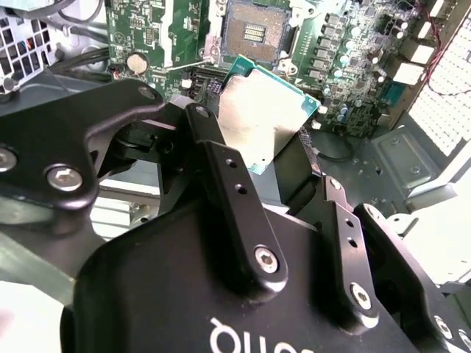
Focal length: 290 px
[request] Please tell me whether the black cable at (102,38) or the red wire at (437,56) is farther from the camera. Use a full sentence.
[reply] Comparing the red wire at (437,56) and the black cable at (102,38), the more distant object is the black cable.
